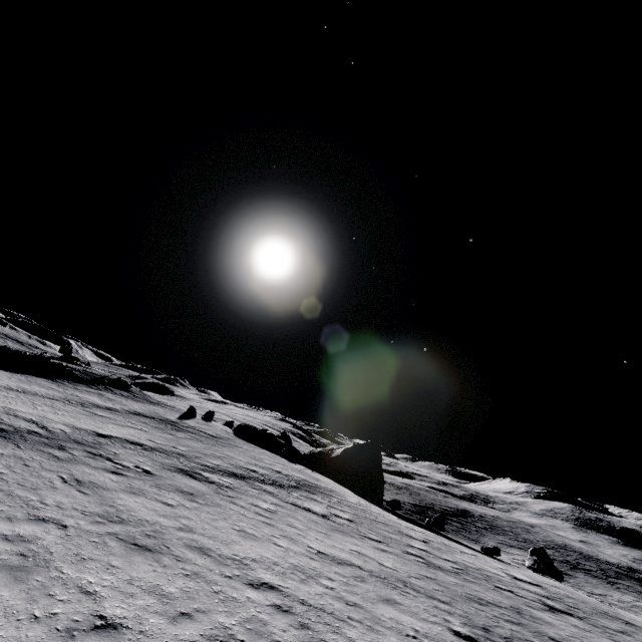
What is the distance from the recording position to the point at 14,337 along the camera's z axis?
59.8 meters

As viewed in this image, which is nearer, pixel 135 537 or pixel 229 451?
pixel 135 537

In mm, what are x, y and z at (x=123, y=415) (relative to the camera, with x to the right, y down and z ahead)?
(-17645, 8486, 28734)

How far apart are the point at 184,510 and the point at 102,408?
903 inches

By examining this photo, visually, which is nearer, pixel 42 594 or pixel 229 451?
pixel 42 594

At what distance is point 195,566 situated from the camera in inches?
314

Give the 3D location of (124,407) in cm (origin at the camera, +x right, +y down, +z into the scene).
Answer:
(-2037, 901, 3334)

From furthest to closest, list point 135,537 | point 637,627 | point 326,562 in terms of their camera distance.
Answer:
point 637,627, point 326,562, point 135,537

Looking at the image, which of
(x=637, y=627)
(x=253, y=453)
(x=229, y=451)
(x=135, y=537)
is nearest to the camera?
(x=135, y=537)

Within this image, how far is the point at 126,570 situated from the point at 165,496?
5.73 metres

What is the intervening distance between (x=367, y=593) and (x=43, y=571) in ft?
27.1

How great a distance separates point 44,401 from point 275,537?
22.1m

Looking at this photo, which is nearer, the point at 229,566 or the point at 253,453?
the point at 229,566

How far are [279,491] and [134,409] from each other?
893 inches

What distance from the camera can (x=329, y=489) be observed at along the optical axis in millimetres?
26703

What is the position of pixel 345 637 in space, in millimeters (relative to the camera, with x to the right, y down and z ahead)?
(543, 6998, 7098)

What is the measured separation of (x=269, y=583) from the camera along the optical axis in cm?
834

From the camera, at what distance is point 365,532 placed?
16.3 m

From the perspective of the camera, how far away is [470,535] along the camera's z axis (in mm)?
55594

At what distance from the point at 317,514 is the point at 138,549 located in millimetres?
10863

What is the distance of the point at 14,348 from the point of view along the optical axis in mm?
46562

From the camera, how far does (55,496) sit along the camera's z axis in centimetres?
927

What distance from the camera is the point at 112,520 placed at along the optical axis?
895 cm
